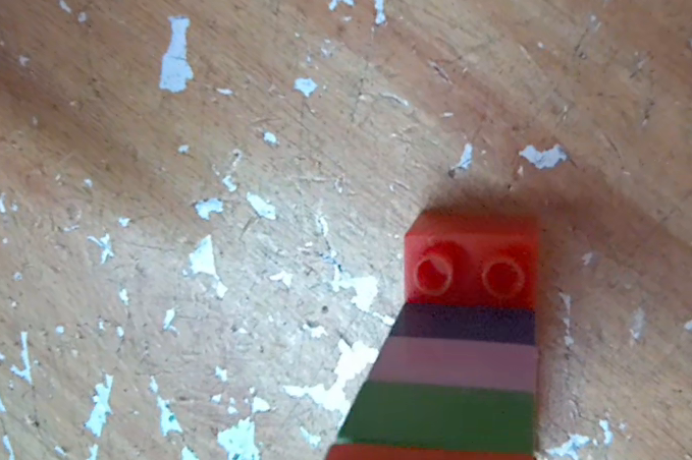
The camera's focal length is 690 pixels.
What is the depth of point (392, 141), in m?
0.180
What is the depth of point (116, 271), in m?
0.202
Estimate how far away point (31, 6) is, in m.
0.193
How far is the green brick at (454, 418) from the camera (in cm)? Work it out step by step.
True span ~ 3.0 cm
Opposite edges: (350, 410), (534, 425)
Apparent span = sqrt((534 - 350)**2 + (425 - 410)**2) = 185 px
Depth = focal length * true span / apparent span = 690 * 3.0 / 185 = 11.2 cm
